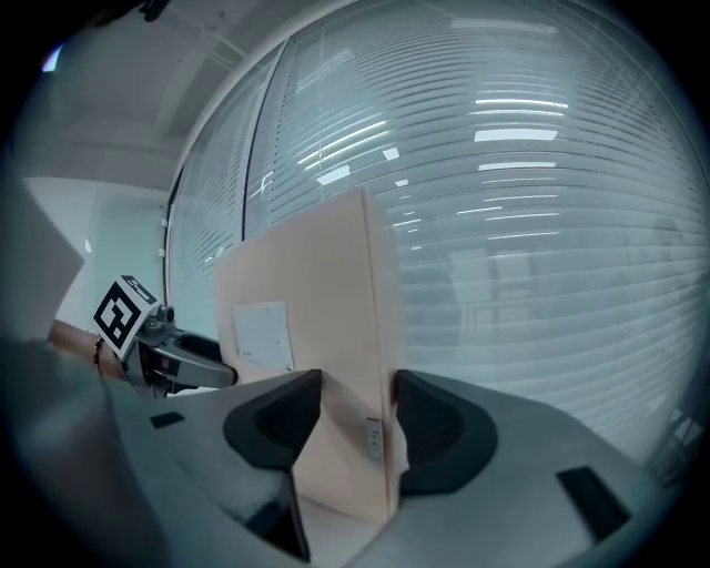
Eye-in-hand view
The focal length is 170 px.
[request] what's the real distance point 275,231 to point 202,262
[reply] 51.9 cm
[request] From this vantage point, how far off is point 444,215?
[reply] 13.7 cm
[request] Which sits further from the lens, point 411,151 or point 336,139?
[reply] point 336,139
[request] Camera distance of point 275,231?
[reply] 11.3 cm
